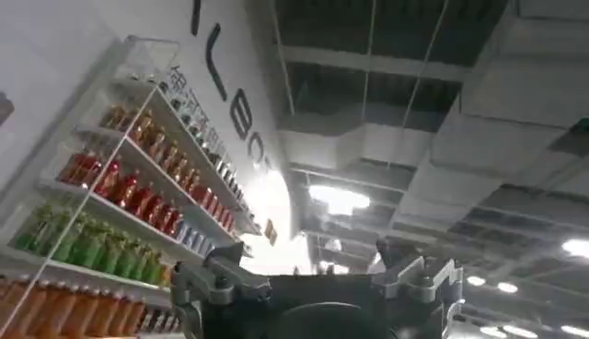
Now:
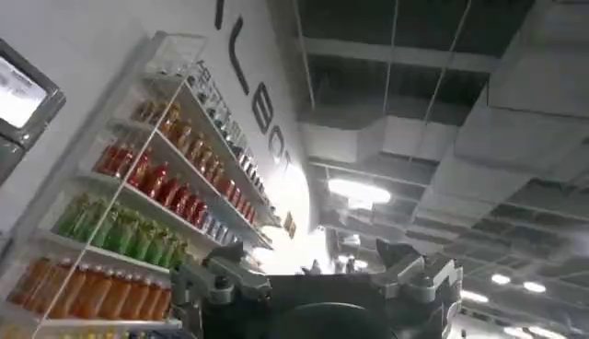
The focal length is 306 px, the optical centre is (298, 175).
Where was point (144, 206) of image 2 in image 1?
[113, 217]
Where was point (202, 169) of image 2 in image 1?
[176, 176]
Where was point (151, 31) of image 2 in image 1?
[122, 35]
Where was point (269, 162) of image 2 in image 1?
[248, 169]
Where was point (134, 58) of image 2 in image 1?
[104, 63]
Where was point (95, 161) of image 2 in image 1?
[59, 171]
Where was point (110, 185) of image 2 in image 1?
[76, 195]
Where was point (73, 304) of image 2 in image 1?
[31, 324]
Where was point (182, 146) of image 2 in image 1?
[155, 154]
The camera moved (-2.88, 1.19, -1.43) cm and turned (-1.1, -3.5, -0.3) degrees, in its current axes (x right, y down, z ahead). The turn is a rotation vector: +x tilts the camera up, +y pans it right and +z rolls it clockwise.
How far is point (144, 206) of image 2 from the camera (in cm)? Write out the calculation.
In image 1: (113, 217)
Lens distortion: small
Without the rotation = (113, 217) rotated by (1.1, 3.5, 0.3) degrees = (138, 209)
Disparity in x = 138 - 144 = -6 px, too small to triangulate
Depth ≈ 168.4 cm
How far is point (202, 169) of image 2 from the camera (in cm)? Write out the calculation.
In image 1: (176, 176)
Lens distortion: small
Without the rotation = (176, 176) rotated by (1.1, 3.5, 0.3) degrees = (197, 170)
Disparity in x = 197 - 202 = -5 px, too small to triangulate
Depth ≈ 200.8 cm
